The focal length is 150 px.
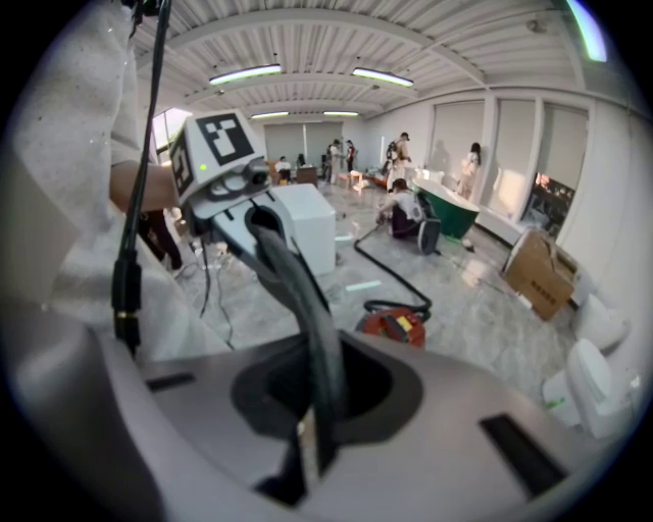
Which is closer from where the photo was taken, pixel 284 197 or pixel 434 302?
pixel 434 302

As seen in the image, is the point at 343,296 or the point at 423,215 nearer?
the point at 343,296

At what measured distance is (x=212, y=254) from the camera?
173.5 centimetres

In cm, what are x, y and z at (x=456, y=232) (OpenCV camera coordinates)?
(184.0, -34.2, 188.3)

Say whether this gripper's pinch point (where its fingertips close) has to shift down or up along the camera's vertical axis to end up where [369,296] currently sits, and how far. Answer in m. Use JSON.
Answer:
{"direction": "down", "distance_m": 0.276}

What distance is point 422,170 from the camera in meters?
2.997

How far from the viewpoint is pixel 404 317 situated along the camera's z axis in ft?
1.903

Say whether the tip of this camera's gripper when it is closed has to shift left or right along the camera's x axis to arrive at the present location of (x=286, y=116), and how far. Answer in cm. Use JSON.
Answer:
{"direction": "left", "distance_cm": 189.0}

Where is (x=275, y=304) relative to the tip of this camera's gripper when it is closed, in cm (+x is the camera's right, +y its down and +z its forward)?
(-44.0, 33.4, 105.3)

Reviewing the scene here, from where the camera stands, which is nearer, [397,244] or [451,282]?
[451,282]

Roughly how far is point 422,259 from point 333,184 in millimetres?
4378

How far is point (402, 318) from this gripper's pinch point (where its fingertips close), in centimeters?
59.6

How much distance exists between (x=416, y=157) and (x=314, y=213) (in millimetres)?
4339

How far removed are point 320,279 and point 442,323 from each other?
42.03 inches

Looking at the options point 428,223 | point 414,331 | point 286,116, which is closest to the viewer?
point 414,331

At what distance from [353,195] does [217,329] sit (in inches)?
150.88

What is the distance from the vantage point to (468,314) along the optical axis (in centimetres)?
97.0

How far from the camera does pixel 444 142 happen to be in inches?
107.25

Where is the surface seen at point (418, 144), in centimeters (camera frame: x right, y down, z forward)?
(244.4, -314.7, 339.5)

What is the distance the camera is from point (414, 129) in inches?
131.62

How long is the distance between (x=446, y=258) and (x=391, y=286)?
0.926 meters

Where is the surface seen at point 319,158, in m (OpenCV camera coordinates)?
(-0.528, -4.361, 6.154)

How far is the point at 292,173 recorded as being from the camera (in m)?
6.211

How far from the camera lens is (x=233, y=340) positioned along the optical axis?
896 mm

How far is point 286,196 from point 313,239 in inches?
30.40

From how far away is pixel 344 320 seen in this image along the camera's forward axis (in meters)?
1.048

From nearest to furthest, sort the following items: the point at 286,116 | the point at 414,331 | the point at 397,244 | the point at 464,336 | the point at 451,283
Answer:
the point at 414,331 → the point at 464,336 → the point at 451,283 → the point at 397,244 → the point at 286,116
